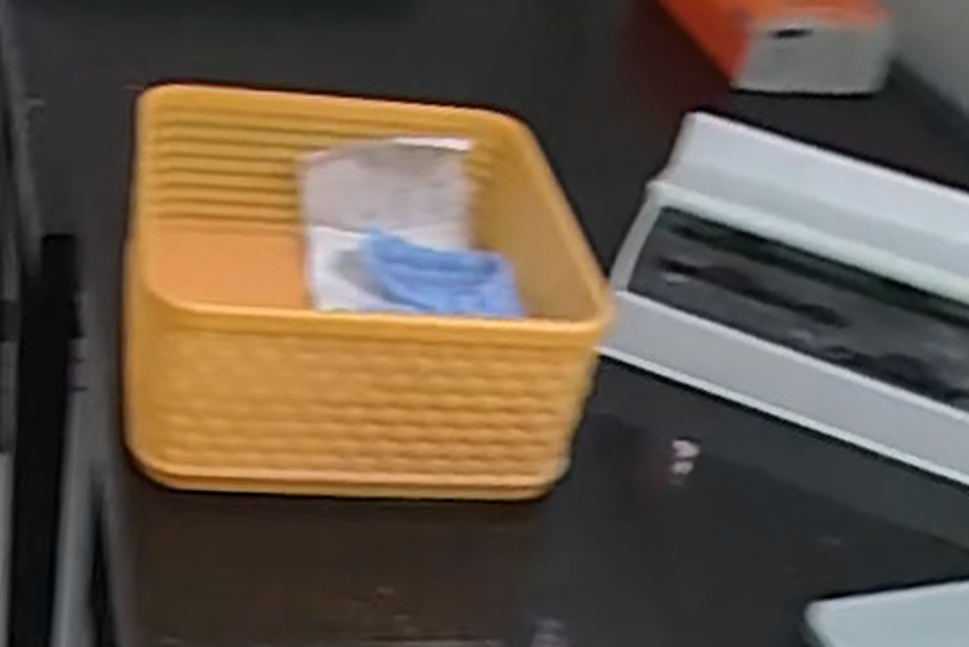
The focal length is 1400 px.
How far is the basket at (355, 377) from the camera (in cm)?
44.3
